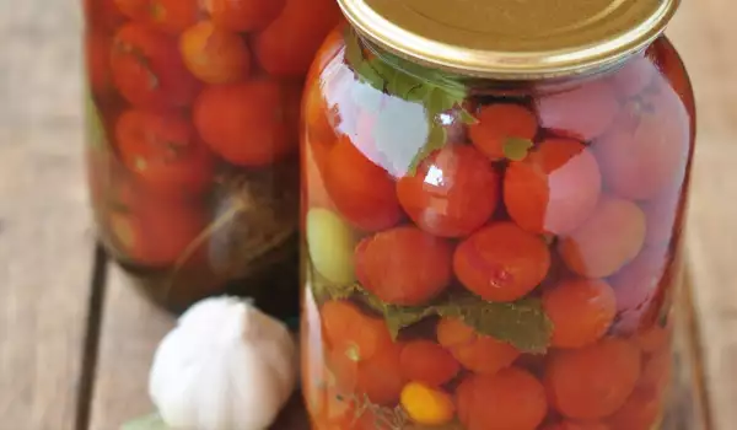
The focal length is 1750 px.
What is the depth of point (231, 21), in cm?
49.9
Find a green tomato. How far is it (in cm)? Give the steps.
Pixel: (331, 246)
Endpoints: (317, 208), (344, 283)
Size in the image = sqrt((344 - 317)**2 + (283 - 208)**2) = 80 px
Physical size ~ 2.2 cm
Depth = focal length * physical size / size in the image = 1750 * 2.2 / 80 = 48.1 cm
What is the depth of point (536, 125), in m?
0.450
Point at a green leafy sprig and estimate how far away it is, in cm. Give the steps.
Pixel: (461, 307)
Endpoints: (313, 290), (552, 329)
Size in the image = sqrt((552 - 313)**2 + (329 - 290)**2) = 242 px
Physical size ~ 6.4 cm
Depth = focal length * physical size / size in the image = 1750 * 6.4 / 242 = 46.3 cm
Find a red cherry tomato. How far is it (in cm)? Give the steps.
Pixel: (249, 121)
Endpoints: (194, 119), (297, 122)
Size in the image = sqrt((297 - 194)**2 + (122 - 119)**2) = 103 px
Physical size ~ 3.1 cm
Depth = focal length * physical size / size in the image = 1750 * 3.1 / 103 = 52.7 cm
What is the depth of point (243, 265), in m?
0.553
